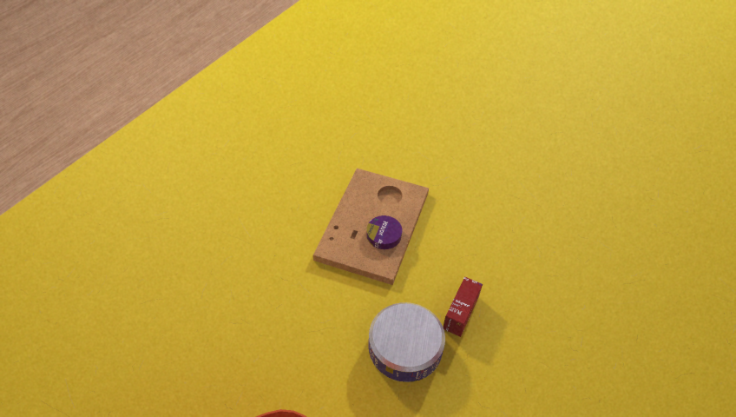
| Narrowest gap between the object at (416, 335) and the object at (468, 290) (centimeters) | 0.9 |
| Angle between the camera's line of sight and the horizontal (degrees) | 51 |
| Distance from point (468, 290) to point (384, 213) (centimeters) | 16.2 |
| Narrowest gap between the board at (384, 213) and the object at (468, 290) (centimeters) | 7.8 |
